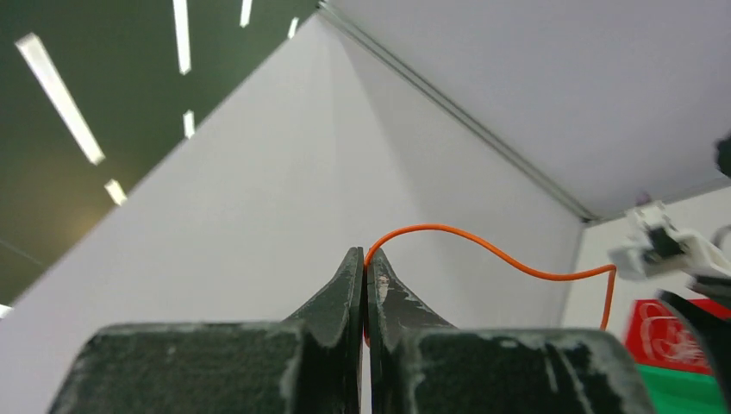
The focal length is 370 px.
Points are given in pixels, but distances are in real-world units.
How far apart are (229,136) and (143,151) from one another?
2.694 meters

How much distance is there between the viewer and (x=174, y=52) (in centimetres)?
266.9

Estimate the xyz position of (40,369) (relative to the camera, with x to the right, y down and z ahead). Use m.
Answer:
(-0.501, 0.244, 0.559)

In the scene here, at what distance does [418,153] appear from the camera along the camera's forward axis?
0.946 meters

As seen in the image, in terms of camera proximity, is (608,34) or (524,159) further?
(524,159)

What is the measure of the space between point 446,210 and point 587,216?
470 mm

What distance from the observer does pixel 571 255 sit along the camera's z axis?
102.4cm

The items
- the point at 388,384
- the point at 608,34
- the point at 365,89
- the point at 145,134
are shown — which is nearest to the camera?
the point at 388,384

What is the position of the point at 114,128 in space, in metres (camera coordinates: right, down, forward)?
(-1.795, -0.560, 2.568)

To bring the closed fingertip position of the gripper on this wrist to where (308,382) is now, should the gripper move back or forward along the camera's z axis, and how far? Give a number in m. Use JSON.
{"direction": "back", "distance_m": 0.112}

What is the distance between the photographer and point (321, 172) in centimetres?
83.4

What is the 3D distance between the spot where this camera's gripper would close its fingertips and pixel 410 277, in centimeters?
69.6

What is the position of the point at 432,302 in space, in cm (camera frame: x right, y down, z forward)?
(13.4, 20.8, 82.5)

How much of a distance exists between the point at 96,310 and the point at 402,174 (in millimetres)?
656

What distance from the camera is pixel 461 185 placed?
3.156ft

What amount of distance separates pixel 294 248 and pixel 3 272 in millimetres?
2752

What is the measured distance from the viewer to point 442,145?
0.983 m

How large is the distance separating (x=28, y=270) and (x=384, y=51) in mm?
2964

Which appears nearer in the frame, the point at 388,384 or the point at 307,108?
the point at 388,384

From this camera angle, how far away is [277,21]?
11.994 feet

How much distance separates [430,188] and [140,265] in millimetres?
633

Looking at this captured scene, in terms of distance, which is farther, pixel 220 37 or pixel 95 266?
pixel 220 37

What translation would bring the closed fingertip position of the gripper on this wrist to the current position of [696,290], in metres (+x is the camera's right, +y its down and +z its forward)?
(0.255, 0.045, 0.138)

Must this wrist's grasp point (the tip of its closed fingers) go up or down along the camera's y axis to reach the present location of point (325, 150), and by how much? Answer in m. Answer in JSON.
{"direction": "up", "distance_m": 0.151}

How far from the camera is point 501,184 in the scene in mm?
1015

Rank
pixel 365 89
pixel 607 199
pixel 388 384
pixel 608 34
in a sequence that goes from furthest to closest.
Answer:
pixel 607 199 > pixel 365 89 > pixel 608 34 > pixel 388 384

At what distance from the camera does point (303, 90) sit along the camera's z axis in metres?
0.885
